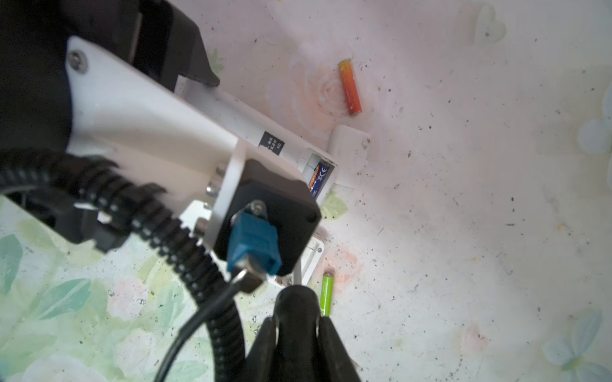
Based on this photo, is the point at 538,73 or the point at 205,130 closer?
the point at 205,130

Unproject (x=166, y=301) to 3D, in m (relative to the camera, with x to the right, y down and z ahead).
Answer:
(-0.127, 0.094, 0.194)

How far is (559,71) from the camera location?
0.239 m

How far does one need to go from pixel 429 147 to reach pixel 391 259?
0.109 meters

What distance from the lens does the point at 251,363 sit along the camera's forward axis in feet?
0.200

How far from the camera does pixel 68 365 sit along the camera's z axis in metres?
0.185

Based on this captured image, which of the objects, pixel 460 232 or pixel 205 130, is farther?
pixel 460 232

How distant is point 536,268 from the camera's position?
251mm

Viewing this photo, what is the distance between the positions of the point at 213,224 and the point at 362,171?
168 mm

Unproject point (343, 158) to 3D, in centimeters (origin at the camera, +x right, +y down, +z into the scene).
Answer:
(3.3, -2.6, 20.5)

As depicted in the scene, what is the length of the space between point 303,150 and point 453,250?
183mm

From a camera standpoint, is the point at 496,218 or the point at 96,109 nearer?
the point at 96,109

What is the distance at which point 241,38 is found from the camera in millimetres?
191

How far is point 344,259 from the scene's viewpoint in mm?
217

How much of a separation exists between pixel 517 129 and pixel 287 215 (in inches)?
10.95

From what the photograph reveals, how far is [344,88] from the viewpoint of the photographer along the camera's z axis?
0.676 feet

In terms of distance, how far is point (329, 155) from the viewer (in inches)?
7.77
